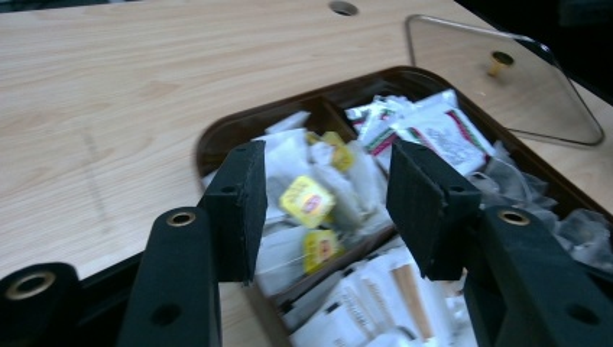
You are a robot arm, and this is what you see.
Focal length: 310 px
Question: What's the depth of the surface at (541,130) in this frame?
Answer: About 395 millimeters.

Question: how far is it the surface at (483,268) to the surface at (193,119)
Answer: Straight line: 290 millimeters.

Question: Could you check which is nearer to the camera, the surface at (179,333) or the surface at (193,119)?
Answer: The surface at (179,333) is closer.

